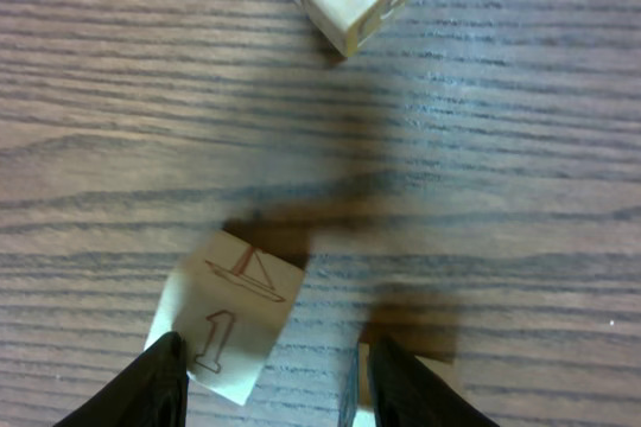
the cream cube seen at column 347, row 19 offset from fingertips along pointing direction: 16 millimeters
side shift to align with the cream cube seen at column 347, row 19: right by 12 millimeters
